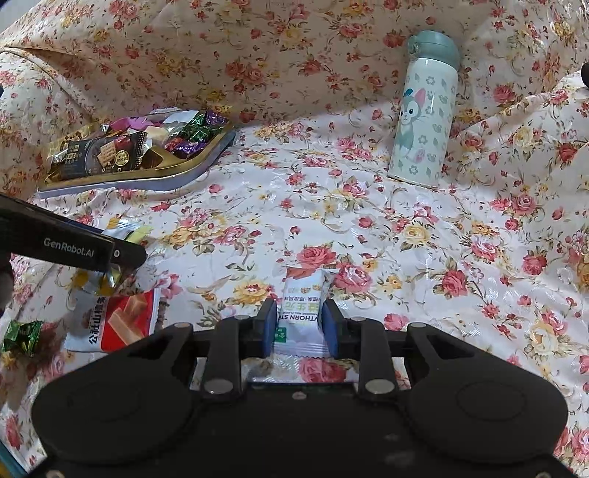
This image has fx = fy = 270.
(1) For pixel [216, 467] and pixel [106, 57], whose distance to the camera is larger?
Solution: pixel [106, 57]
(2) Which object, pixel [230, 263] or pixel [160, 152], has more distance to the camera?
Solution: pixel [160, 152]
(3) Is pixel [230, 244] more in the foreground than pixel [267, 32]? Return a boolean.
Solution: true
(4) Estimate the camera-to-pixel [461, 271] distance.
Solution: 0.191 meters
